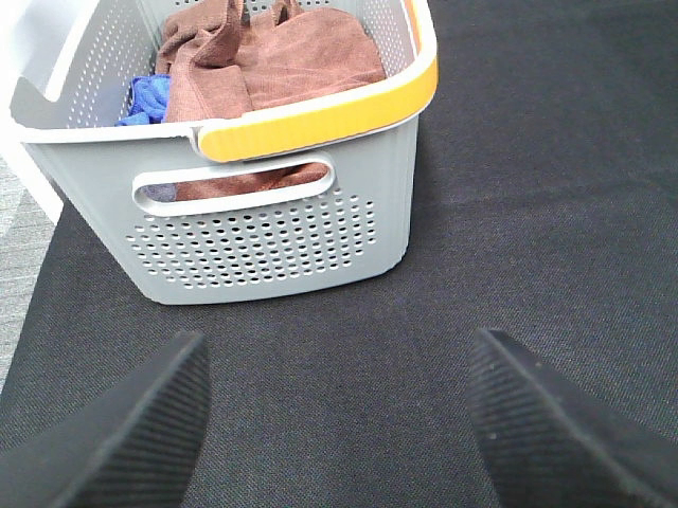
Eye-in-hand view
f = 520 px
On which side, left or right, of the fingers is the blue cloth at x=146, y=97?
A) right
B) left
B)
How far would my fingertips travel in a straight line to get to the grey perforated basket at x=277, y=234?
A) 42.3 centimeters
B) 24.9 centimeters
B)
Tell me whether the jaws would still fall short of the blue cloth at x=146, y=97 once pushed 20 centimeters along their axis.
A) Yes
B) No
A)
